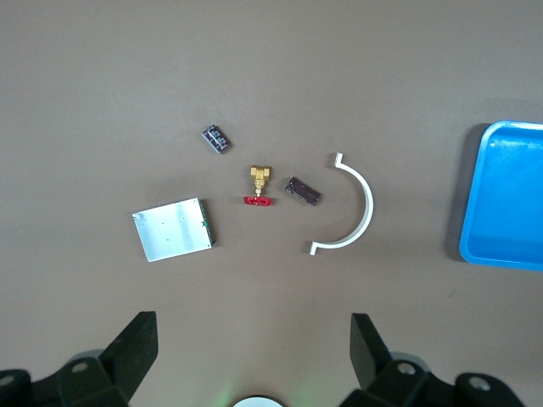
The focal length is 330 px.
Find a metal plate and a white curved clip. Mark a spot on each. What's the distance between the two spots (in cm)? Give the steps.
Metal plate: at (172, 229), depth ~ 61.5 cm
White curved clip: at (334, 245), depth ~ 62.2 cm
Difference across the image ~ 30.6 cm
Depth difference = 62.2 - 61.5 = 0.7 cm
Distance = sqrt(difference across the image**2 + depth difference**2) = sqrt(30.6**2 + 0.7**2) = 30.6 cm
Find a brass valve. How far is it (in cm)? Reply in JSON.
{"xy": [259, 173], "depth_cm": 60.4}
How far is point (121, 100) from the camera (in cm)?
61.2
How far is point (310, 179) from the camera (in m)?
0.627
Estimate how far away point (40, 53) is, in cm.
60.3
